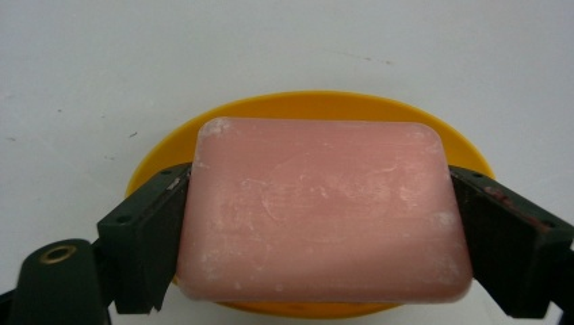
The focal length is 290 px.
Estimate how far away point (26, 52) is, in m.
0.172
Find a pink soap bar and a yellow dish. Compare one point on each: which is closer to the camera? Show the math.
Pink soap bar: at (321, 222), depth ~ 7.4 cm
Yellow dish: at (305, 104), depth ~ 11.5 cm
Comparison: 7.4 < 11.5
Closer: pink soap bar
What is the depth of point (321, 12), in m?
0.198
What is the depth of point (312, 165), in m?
0.080
